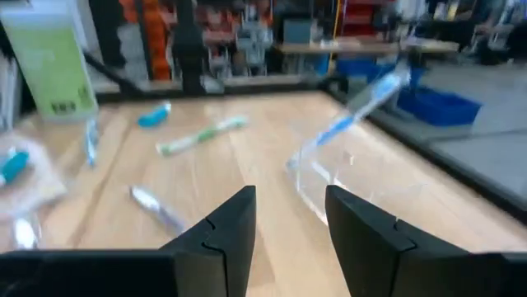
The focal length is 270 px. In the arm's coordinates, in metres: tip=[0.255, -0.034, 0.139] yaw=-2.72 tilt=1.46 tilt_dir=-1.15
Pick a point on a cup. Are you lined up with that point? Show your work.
Cup: pixel (346, 178)
Spot straight below the gripper: below the picture
Offset right in the picture ≈ 0.106 m
Offset up in the picture ≈ 0.239 m
Picture right, in the arm's axes = (cos(yaw), sin(yaw)) = (cos(-2.72), sin(-2.72)) = (-0.912, -0.409)
Picture up, in the arm's axes = (-sin(yaw), cos(yaw)) = (0.409, -0.912)
Move = offset right * picture right + offset up * picture up = 0.106 * (-0.912, -0.409) + 0.239 * (0.409, -0.912) = (0.001, -0.261) m
Target = tip + move = (0.255, -0.034) + (0.001, -0.261) = (0.256, -0.295) m
Distance to move = sqrt(0.001^2 + (-0.261)^2) = 0.261 m
Lined up (within 0.02 m)? 0.261 >= 0.02, so no
